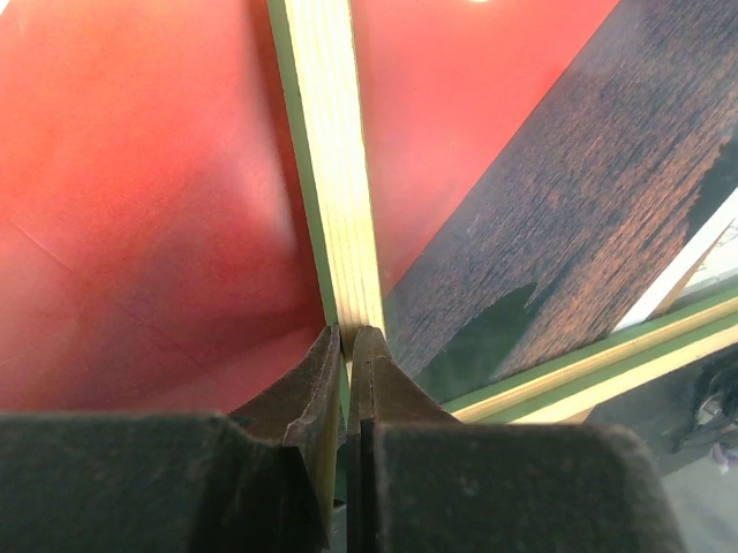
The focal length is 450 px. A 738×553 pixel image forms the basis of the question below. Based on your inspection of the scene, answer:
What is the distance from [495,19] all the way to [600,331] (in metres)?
0.167

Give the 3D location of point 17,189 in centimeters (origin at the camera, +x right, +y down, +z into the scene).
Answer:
(-8.9, -2.3, 11.2)

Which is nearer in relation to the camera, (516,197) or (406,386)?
(406,386)

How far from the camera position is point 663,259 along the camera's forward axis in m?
0.233

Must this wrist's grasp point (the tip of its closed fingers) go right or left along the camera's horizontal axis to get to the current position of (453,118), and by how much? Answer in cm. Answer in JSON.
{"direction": "right", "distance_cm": 3.4}

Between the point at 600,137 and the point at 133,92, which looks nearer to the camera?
the point at 133,92

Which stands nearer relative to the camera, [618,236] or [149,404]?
[149,404]

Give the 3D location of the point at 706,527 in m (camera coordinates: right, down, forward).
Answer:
(0.352, 0.258, 0.471)

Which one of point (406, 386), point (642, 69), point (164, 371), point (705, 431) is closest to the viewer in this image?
point (406, 386)

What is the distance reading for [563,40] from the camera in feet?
0.505

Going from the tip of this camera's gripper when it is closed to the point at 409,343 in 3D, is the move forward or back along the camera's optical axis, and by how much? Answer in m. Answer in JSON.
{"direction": "forward", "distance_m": 0.037}

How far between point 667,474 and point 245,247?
15.85 inches

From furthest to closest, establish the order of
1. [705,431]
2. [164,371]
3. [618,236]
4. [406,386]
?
[705,431] > [618,236] > [164,371] > [406,386]

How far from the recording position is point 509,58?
148mm

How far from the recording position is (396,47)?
0.434 feet

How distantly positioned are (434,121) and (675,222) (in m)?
0.154

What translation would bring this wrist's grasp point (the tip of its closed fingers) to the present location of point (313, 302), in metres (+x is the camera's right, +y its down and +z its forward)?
(-0.014, -0.012, 0.010)

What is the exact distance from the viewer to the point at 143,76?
112mm

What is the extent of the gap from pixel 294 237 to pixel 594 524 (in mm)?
126

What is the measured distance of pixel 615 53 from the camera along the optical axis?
0.165 m

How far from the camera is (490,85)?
150mm

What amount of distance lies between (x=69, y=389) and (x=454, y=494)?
147 mm

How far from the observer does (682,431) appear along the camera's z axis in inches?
13.50

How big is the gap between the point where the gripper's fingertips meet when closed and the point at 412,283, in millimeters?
37

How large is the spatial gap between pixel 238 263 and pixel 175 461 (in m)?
0.114

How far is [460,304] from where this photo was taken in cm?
18.8

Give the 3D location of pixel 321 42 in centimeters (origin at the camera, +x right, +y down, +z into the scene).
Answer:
(-1.3, -5.9, 11.1)
